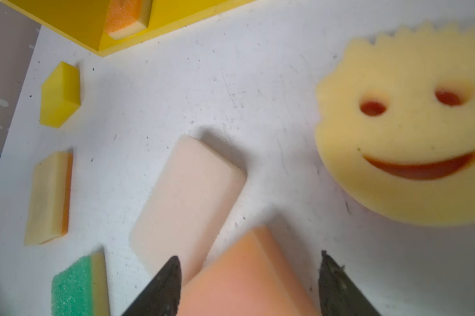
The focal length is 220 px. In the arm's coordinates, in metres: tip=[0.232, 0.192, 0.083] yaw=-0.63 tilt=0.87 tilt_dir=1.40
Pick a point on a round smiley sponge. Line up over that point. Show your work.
Round smiley sponge: pixel (437, 129)
Where the gripper would land: (295, 243)
Error right in the picture: about 0.086 m
Error up in the picture: about 0.057 m
Picture right, in the arm's axes = (cos(yaw), sin(yaw)) = (cos(-0.63), sin(-0.63)) = (0.808, -0.589)
Picture up, in the arm's axes = (-sin(yaw), cos(yaw)) = (0.589, 0.808)
Move = error right * picture right + error up * picture up = 0.086 * (0.808, -0.589) + 0.057 * (0.589, 0.808) = (0.103, -0.005) m
Goal = tip + move = (0.232, 0.192) + (0.103, -0.005) = (0.335, 0.187) m
Length of the move = sqrt(0.103^2 + (-0.005)^2) = 0.103 m
Lined up before the move (within 0.02 m)? 0.103 >= 0.02, so no
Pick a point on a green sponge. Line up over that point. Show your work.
Green sponge: pixel (80, 297)
Where the gripper would land: (295, 243)
Error right in the picture: about -0.230 m
Error up in the picture: about -0.059 m
Picture right, in the arm's axes = (cos(yaw), sin(yaw)) = (cos(-0.63), sin(-0.63)) = (0.808, -0.589)
Picture up, in the arm's axes = (-sin(yaw), cos(yaw)) = (0.589, 0.808)
Move = error right * picture right + error up * picture up = -0.230 * (0.808, -0.589) + (-0.059) * (0.589, 0.808) = (-0.221, 0.088) m
Goal = tip + move = (0.232, 0.192) + (-0.221, 0.088) = (0.011, 0.280) m
Length of the move = sqrt((-0.221)^2 + 0.088^2) = 0.238 m
Lined up before the move (within 0.02 m)? 0.238 >= 0.02, so no
